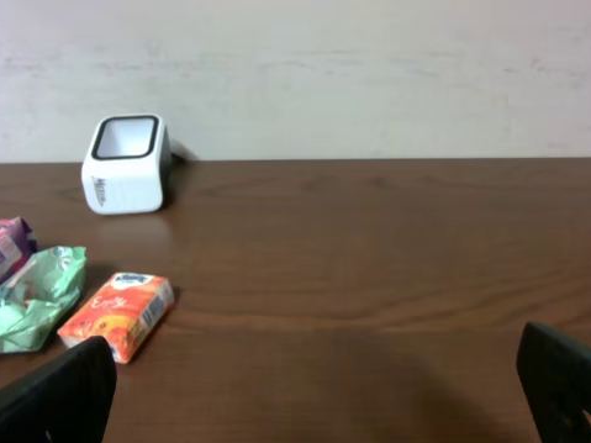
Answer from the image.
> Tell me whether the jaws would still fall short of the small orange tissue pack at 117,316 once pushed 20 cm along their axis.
no
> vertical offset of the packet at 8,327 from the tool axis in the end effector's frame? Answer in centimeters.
Move the gripper 11.4 cm down.
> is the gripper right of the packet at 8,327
yes
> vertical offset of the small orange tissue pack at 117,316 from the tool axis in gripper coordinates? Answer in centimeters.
You'd move 11.6 cm down.
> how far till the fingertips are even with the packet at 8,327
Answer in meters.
That'd be 0.150 m.
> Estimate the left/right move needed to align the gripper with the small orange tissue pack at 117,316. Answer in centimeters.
Just about 14.1 cm left.
